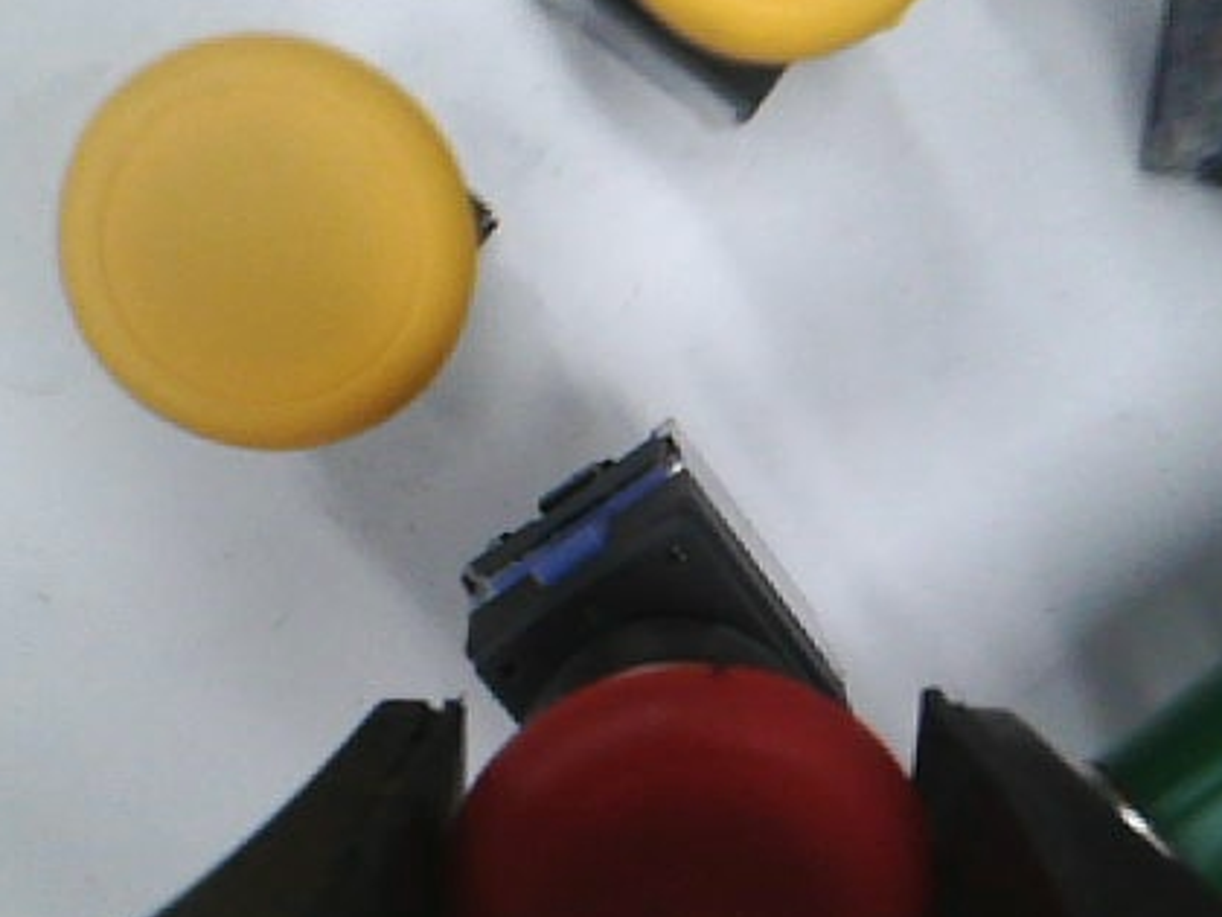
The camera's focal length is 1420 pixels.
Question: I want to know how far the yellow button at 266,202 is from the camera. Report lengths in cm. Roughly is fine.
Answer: 13 centimeters

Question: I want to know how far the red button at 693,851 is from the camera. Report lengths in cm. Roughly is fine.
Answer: 11 centimeters

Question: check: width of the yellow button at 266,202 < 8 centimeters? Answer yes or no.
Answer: yes

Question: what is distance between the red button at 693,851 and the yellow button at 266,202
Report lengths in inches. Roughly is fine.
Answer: 3 inches

